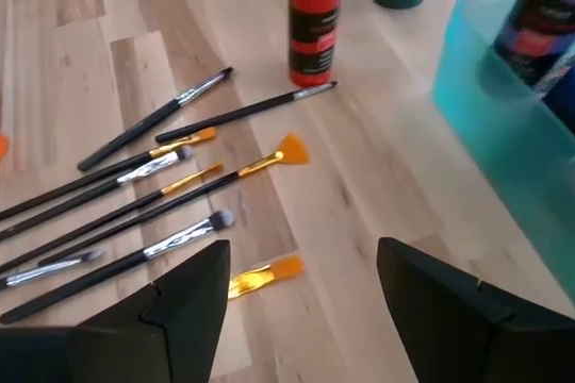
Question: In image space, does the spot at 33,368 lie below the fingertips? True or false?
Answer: true

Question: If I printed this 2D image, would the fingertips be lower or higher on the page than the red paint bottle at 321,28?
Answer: lower

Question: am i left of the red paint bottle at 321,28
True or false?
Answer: true

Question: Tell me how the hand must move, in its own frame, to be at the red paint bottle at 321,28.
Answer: 0.017 metres to the right, 0.077 metres up, 0.145 metres forward

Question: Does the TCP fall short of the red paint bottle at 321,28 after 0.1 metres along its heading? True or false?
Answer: true

